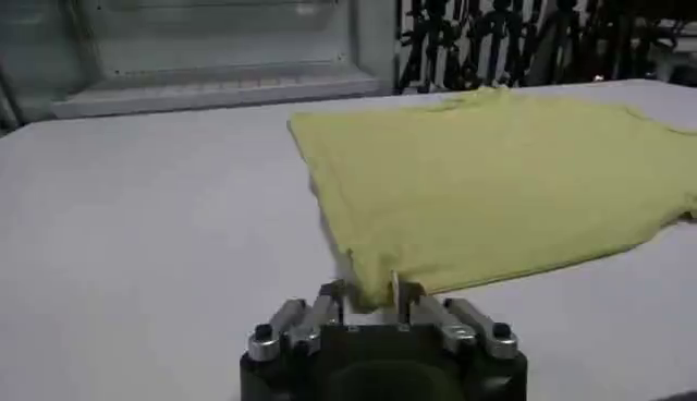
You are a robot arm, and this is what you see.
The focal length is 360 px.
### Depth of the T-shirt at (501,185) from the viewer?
0.349 metres

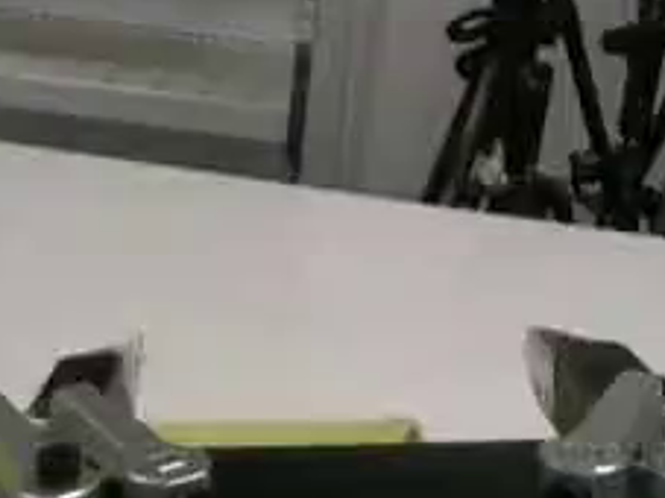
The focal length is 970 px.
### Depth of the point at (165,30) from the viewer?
1.434 metres

